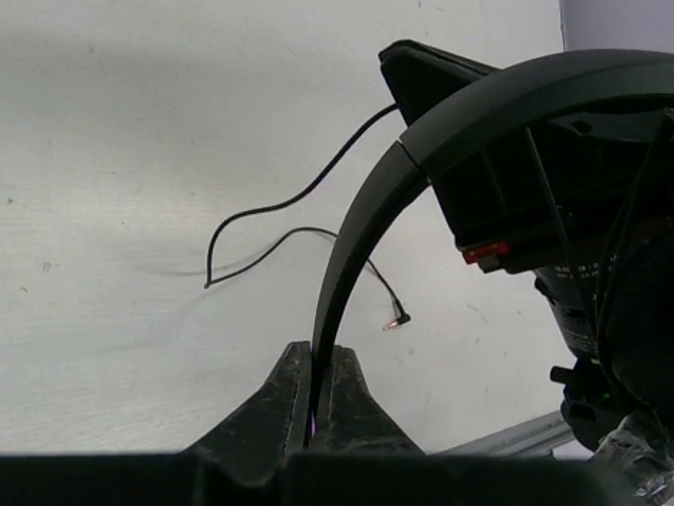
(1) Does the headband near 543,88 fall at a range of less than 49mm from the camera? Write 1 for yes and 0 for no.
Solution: 0
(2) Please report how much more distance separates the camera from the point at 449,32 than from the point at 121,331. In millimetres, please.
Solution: 239mm
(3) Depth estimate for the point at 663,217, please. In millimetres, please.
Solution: 215mm
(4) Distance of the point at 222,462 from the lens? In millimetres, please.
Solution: 73mm
